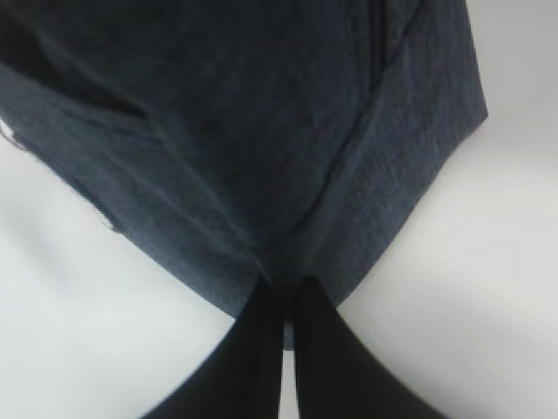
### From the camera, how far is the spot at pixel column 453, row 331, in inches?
5.7in

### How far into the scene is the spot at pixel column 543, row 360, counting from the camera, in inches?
5.4in

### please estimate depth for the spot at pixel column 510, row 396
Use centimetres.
13.3cm

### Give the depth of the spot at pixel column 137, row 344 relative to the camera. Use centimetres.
16.2cm

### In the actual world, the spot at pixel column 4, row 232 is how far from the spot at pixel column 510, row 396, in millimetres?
197mm

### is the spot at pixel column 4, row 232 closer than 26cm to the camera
Yep

